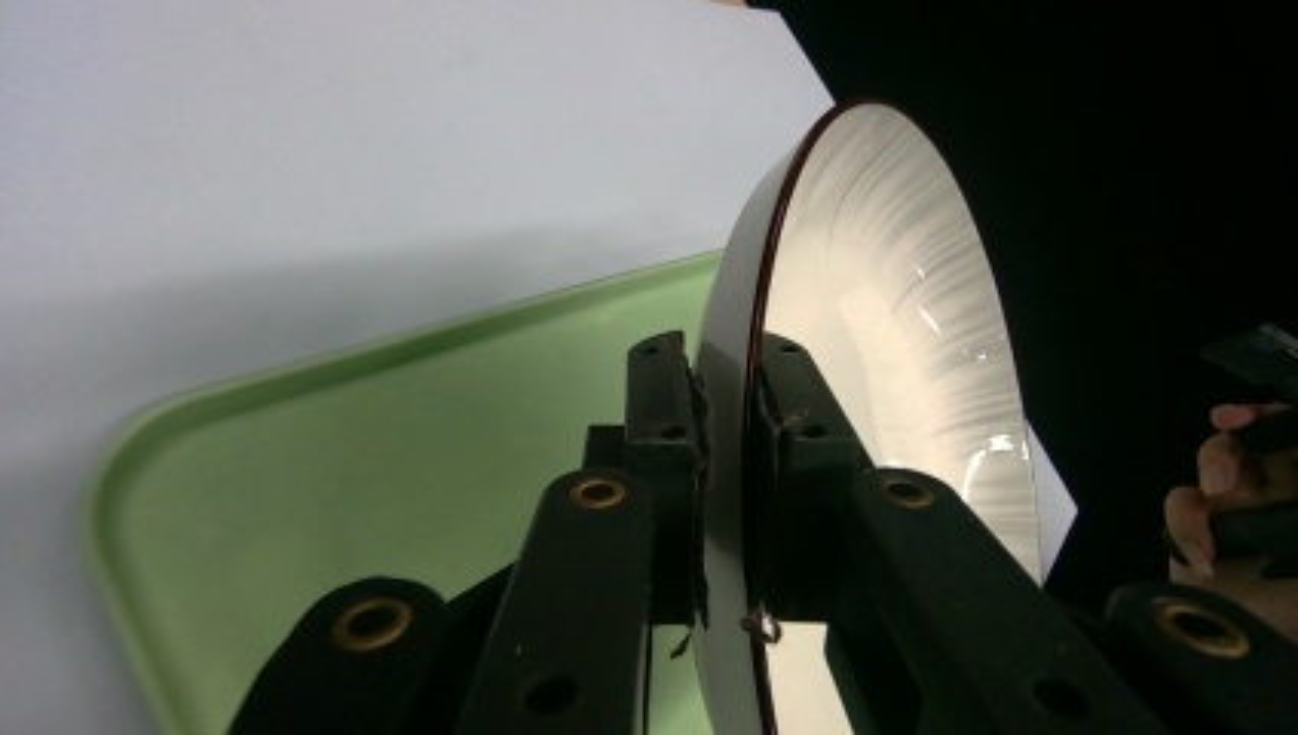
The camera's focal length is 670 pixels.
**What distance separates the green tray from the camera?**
18.6 centimetres.

